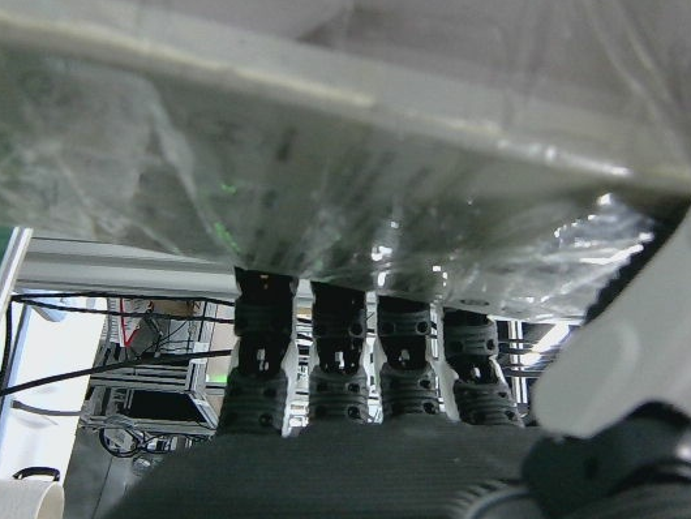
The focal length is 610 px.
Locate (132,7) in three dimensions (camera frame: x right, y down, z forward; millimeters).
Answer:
(-24, -29, 68)

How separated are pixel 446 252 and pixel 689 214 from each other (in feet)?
0.140

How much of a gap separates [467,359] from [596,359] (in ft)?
0.379

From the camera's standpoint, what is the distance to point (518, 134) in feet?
0.241

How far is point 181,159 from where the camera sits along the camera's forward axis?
88 millimetres

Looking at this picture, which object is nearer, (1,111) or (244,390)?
(1,111)

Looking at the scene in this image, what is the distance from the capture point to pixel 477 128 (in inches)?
2.85

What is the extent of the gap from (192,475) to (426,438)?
34mm

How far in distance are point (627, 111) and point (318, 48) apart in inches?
1.57

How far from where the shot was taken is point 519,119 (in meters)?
0.074

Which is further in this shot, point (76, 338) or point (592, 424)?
point (76, 338)

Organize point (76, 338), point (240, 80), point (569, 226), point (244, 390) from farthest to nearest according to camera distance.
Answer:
point (76, 338)
point (244, 390)
point (569, 226)
point (240, 80)

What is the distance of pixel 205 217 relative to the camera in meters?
0.108

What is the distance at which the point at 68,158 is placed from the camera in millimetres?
92

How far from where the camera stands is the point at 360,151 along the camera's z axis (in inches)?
3.10

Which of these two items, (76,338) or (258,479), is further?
(76,338)

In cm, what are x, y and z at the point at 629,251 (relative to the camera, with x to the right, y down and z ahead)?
(4.4, -0.1, 9.4)

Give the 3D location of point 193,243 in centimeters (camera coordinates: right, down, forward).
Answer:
(-3.1, -0.3, 12.3)

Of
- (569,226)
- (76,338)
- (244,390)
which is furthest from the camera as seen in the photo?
(76,338)

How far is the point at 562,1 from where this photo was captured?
78 millimetres

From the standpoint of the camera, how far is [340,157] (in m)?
0.081

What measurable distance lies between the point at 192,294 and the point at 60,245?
0.106 m
